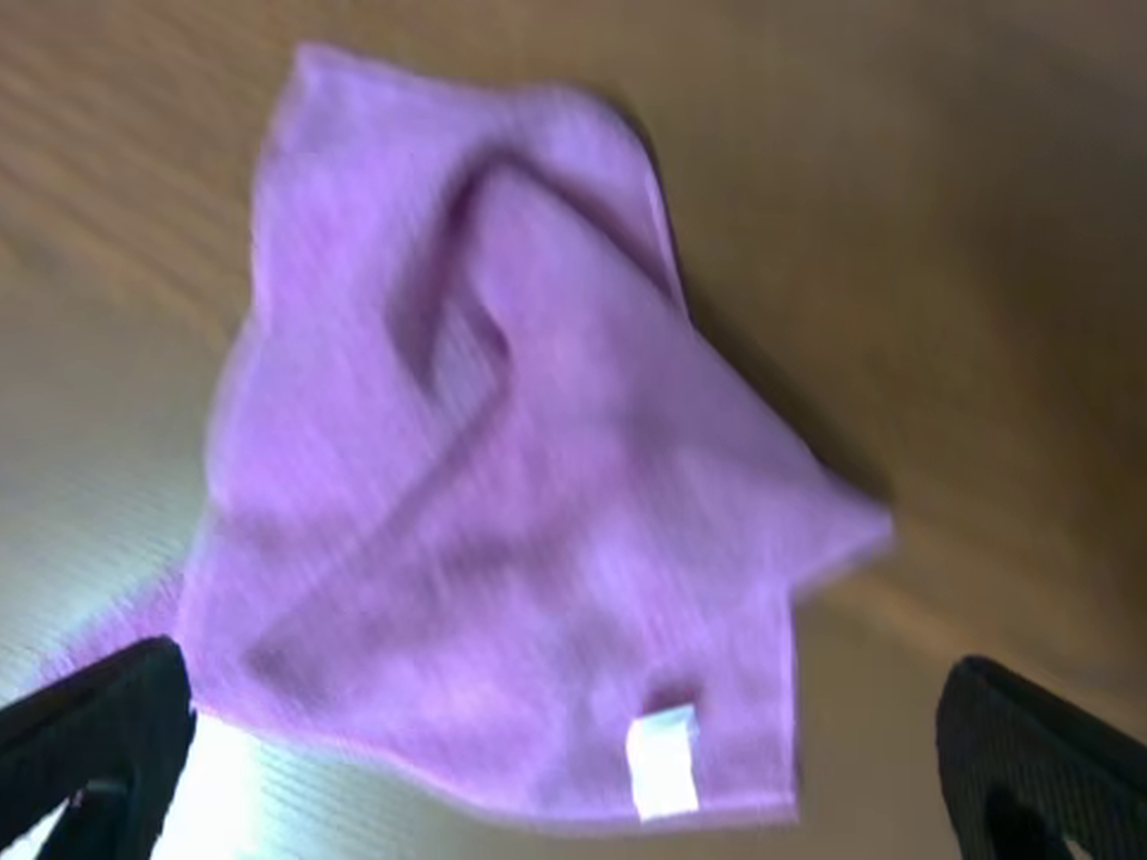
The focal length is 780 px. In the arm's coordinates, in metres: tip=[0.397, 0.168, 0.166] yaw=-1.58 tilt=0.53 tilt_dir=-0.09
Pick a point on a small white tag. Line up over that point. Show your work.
Small white tag: at (658, 741)
Spot straight below the gripper: (537, 578)
Error right in the picture ≈ 0.042 m
Error up in the picture ≈ -0.056 m
Picture right, in the arm's axes = (cos(yaw), sin(yaw)) = (cos(-1.58), sin(-1.58)) = (-0.009, -1.000)
Picture up, in the arm's axes = (-sin(yaw), cos(yaw)) = (1.000, -0.009)
Move = error right × picture right + error up × picture up = 0.042 × (-0.009, -1.000) + (-0.056) × (1.000, -0.009) = (-0.056, -0.041) m
New position = tip + move = (0.397, 0.168) + (-0.056, -0.041) = (0.341, 0.127) m
Distance to move = √((-0.056)² + (-0.041)²) = 0.069 m
Already lined up (within 0.02 m)? 0.069 ≥ 0.02, so no
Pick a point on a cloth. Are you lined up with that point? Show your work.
Cloth: at (526, 517)
Spot straight below the gripper: (537, 578)
Error right in the picture ≈ -0.004 m
Error up in the picture ≈ 0.020 m
Picture right, in the arm's axes = (cos(yaw), sin(yaw)) = (cos(-1.58), sin(-1.58)) = (-0.009, -1.000)
Picture up, in the arm's axes = (-sin(yaw), cos(yaw)) = (1.000, -0.009)
Move = error right × picture right + error up × picture up = -0.004 × (-0.009, -1.000) + 0.020 × (1.000, -0.009) = (0.020, 0.004) m
New position = tip + move = (0.397, 0.168) + (0.020, 0.004) = (0.417, 0.172) m
Distance to move = √(0.020² + 0.004²) = 0.02040 m
Lined up (within 0.02 m)? 0.02040 ≥ 0.02, so no
